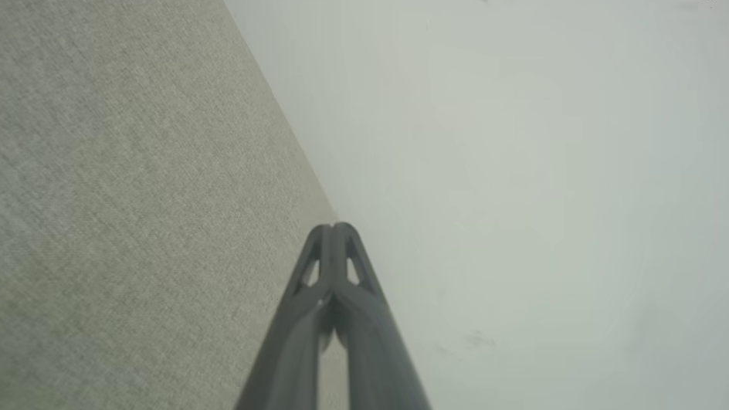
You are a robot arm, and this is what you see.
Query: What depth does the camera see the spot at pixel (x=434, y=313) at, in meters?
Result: About 0.853 meters.
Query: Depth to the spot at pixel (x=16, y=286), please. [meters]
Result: About 0.122 meters.
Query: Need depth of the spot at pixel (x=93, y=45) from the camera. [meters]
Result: About 0.177 meters.
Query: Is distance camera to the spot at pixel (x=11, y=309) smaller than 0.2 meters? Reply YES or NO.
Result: YES.
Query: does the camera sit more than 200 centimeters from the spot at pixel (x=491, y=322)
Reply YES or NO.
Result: NO.
